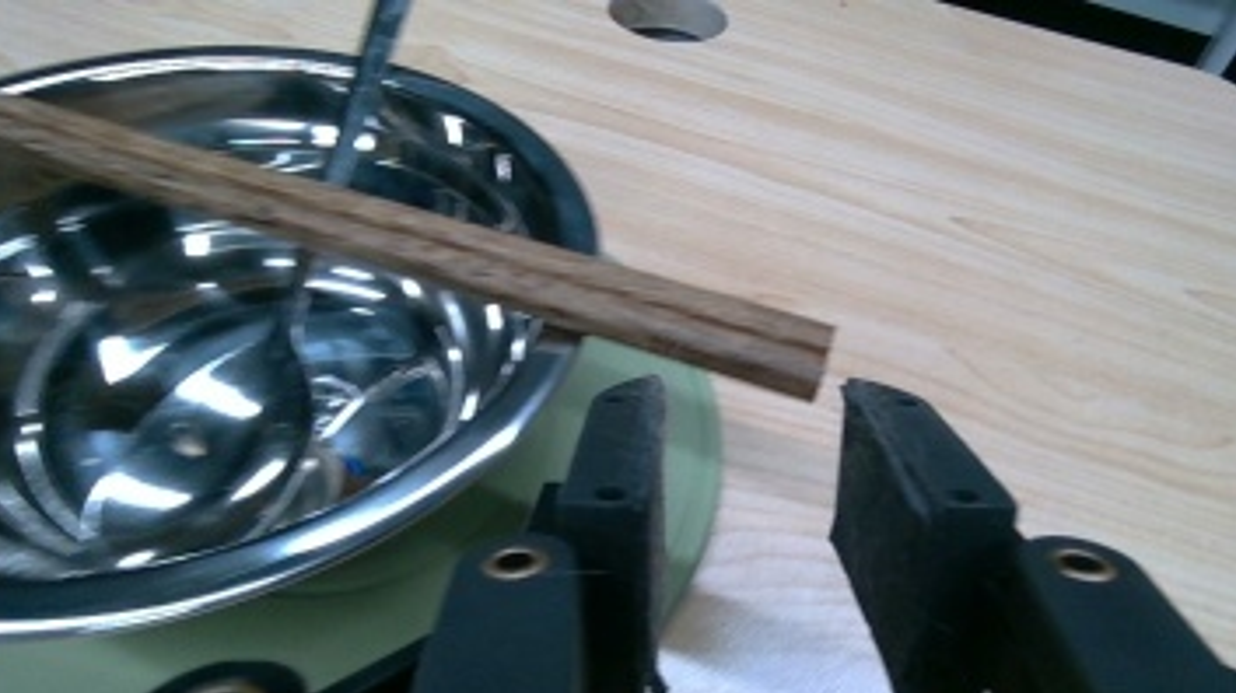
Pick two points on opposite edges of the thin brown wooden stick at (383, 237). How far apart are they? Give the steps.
Real span ≈ 1.1 cm
Edge pixels: (376, 264), (394, 203)
Span in the image = √((394 - 376)² + (264 - 203)²) = 64 px
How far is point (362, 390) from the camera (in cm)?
16.5
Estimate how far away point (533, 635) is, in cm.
6.1
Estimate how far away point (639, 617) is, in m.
0.076
